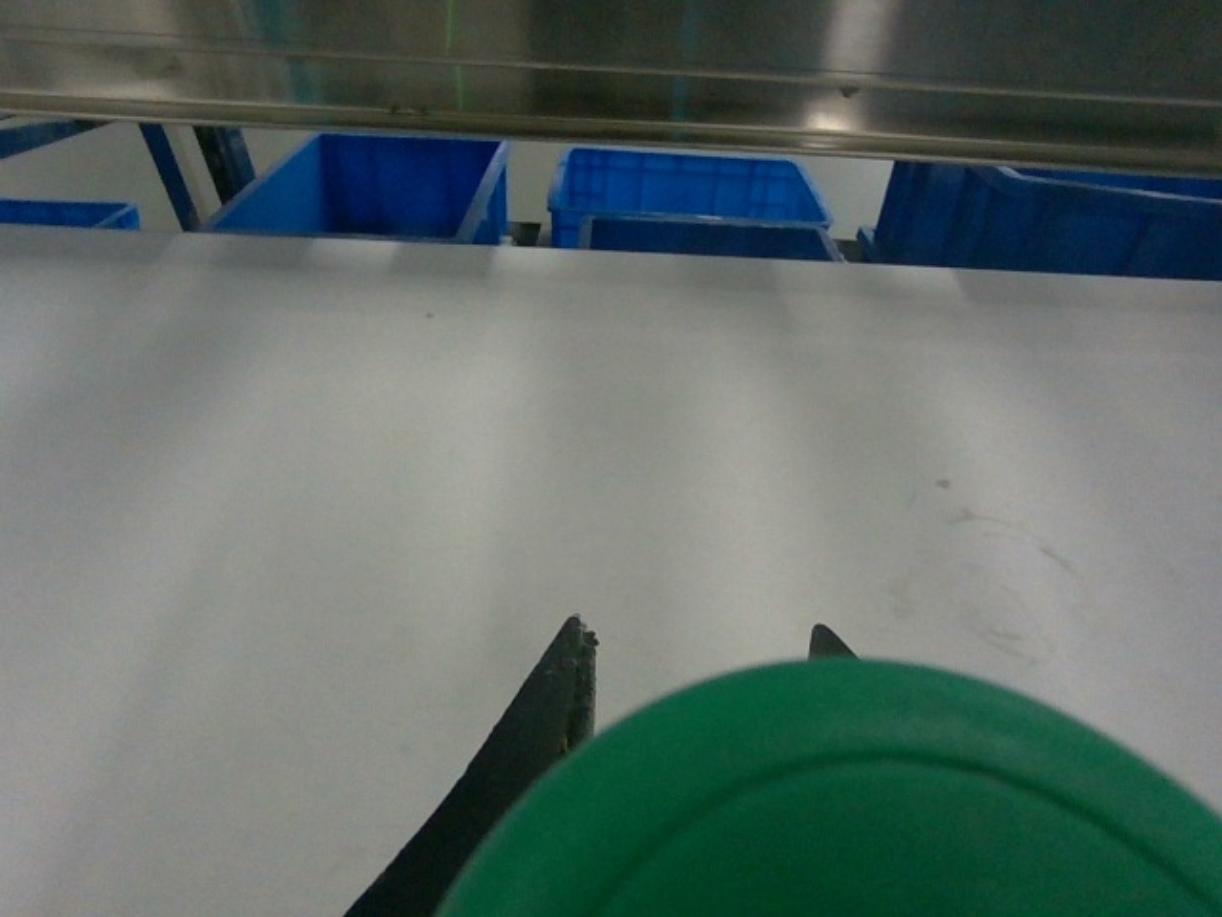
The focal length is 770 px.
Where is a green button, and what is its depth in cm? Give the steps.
Location: (841, 805)
Edge pixels: (533, 784), (1179, 784)
Apparent span = 1179 - 533 = 646 px
Actual span ≈ 4.9 cm
Distance = focal length * actual span / apparent span = 770 * 4.9 / 646 = 5.8 cm
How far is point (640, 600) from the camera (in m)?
0.283
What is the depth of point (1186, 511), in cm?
32.7
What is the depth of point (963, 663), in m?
0.270
